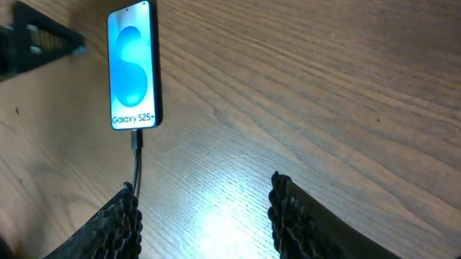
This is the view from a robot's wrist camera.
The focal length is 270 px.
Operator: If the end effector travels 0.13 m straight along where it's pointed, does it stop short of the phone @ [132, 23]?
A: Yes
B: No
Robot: A
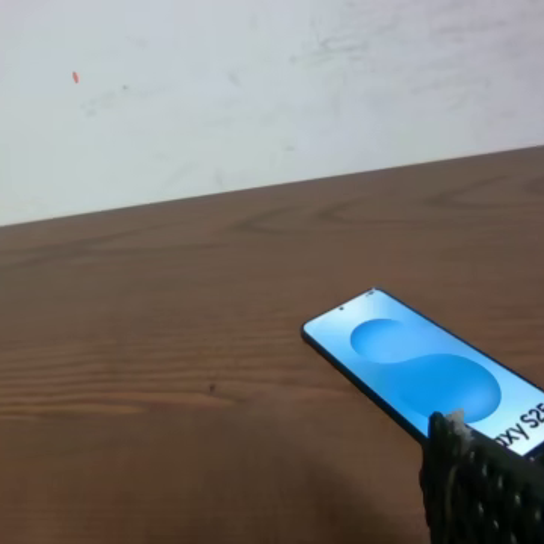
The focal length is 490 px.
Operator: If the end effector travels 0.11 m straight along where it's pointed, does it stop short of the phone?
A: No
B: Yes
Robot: B
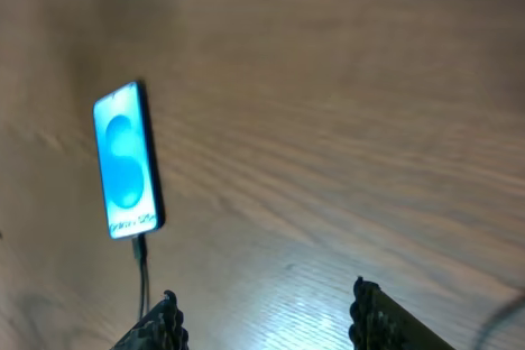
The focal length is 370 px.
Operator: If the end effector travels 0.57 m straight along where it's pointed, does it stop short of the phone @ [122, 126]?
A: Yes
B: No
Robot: B
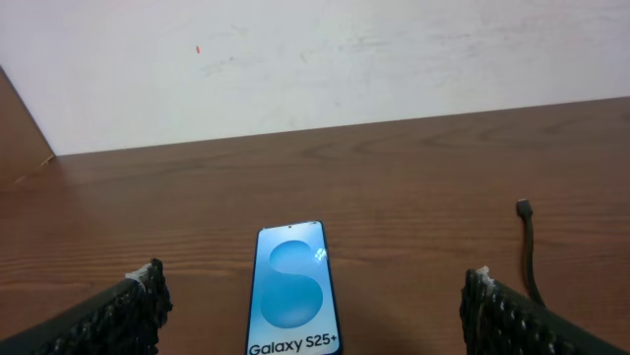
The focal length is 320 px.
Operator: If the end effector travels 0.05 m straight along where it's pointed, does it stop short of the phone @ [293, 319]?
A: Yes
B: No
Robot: A
